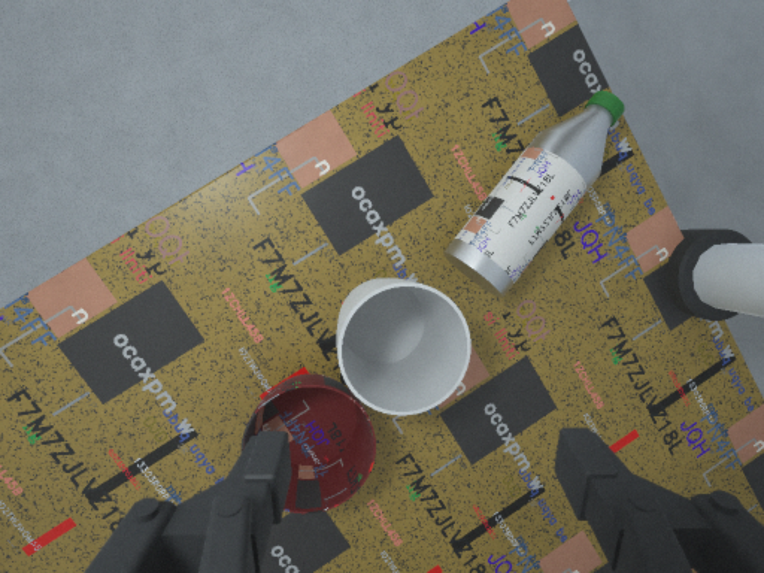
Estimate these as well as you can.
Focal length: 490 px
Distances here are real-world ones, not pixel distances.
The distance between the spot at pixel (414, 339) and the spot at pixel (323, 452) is 0.134 m.
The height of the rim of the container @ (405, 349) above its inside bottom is 0.108 m.
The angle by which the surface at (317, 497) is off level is 85°.
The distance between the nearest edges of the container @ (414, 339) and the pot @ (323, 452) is 0.013 m.
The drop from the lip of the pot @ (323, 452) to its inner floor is 0.062 m.
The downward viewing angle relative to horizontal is 80°.
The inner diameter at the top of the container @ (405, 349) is 0.090 m.
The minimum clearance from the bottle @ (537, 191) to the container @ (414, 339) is 0.036 m.
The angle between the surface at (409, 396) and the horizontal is 88°.
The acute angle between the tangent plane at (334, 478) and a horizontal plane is 81°.
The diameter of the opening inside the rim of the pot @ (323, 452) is 0.103 m.
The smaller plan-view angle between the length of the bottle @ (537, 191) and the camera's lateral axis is 51°.
